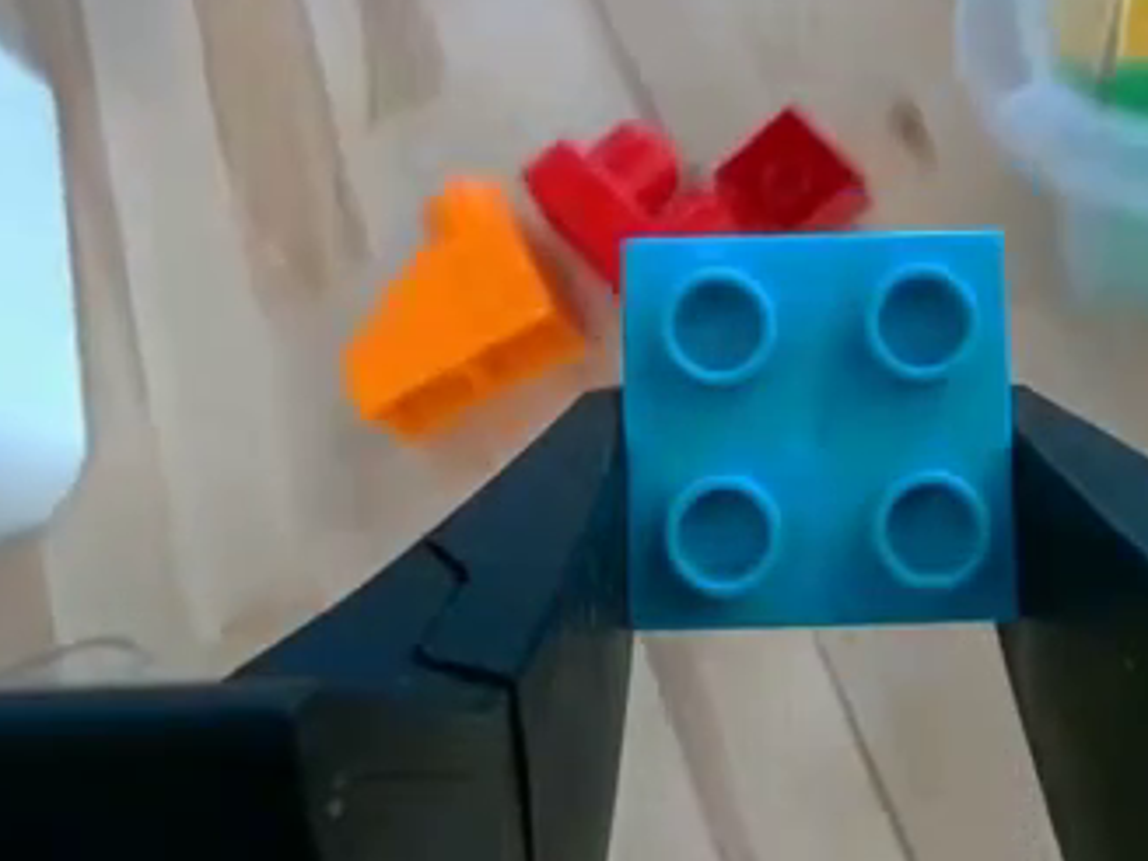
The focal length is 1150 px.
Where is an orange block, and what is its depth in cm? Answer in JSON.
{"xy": [470, 323], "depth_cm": 31.7}
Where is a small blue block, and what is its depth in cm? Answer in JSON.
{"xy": [813, 341], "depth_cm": 9.1}
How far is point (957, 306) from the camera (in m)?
0.09
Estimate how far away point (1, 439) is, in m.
0.34
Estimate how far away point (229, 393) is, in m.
0.36
